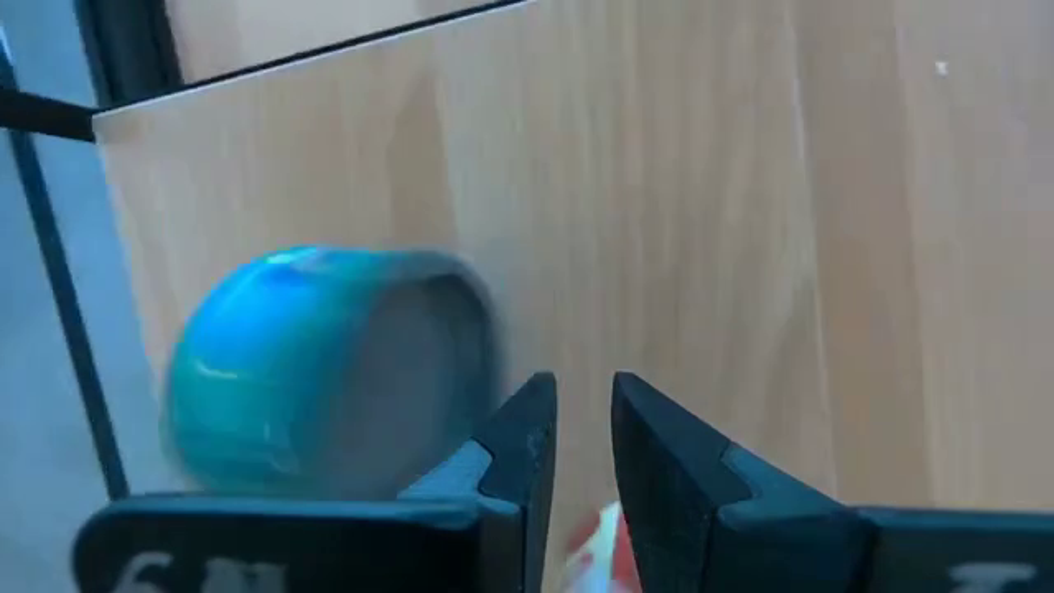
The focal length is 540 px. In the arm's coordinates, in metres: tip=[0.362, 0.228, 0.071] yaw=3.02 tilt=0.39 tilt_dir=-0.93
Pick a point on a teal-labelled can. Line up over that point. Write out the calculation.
Teal-labelled can: at (397, 376)
Spot straight below the gripper: (602, 369)
Offset right in the image ≈ -0.053 m
Offset up in the image ≈ -0.002 m
Image right, in the arm's axes = (cos(yaw), sin(yaw)) = (cos(3.02), sin(3.02)) = (-0.993, 0.121)
Image up, in the arm's axes = (-sin(yaw), cos(yaw)) = (-0.121, -0.993)
Move = offset right × image right + offset up × image up = -0.053 × (-0.993, 0.121) + (-0.002) × (-0.121, -0.993) = (0.053, -0.004) m
New position = tip + move = (0.362, 0.228) + (0.053, -0.004) = (0.415, 0.224) m
Distance to move = √(0.053² + (-0.004)²) = 0.053 m
Lined up before moving (within 0.02 m)? 0.053 ≥ 0.02, so no
